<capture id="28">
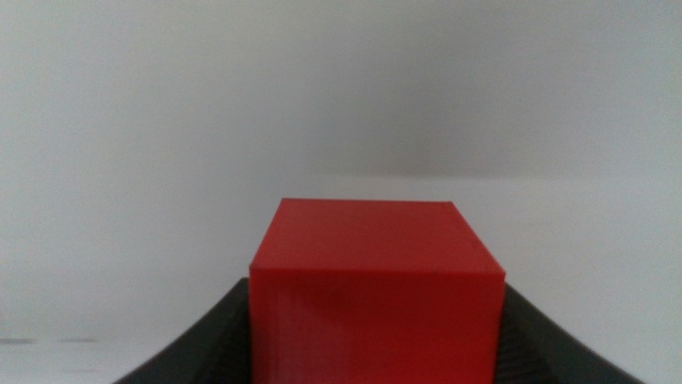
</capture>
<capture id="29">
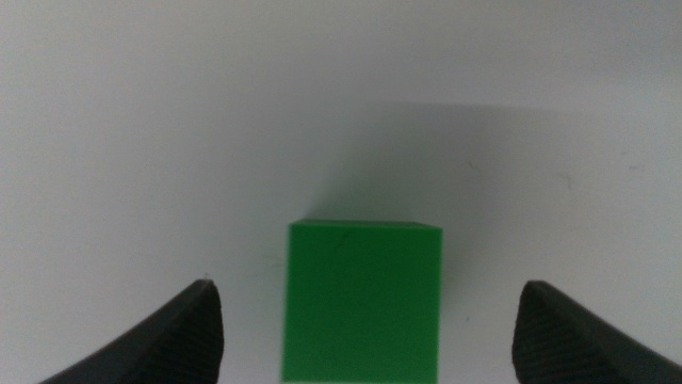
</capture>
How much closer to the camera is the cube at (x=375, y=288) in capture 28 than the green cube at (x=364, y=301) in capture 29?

0.049 metres.

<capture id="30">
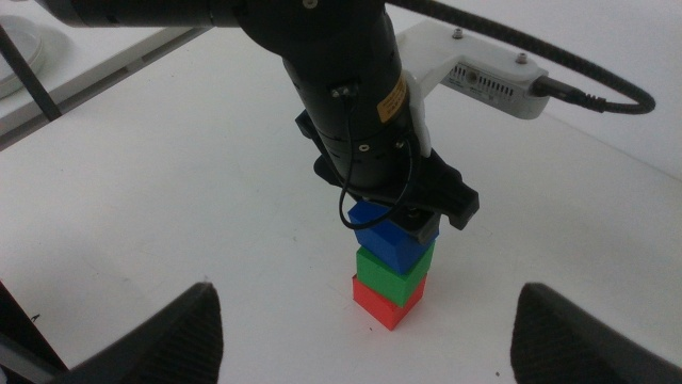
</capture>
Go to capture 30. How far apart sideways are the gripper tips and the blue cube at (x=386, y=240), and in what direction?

Right 0.026 metres.

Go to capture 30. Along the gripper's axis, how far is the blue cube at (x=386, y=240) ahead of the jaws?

About 0.221 metres.

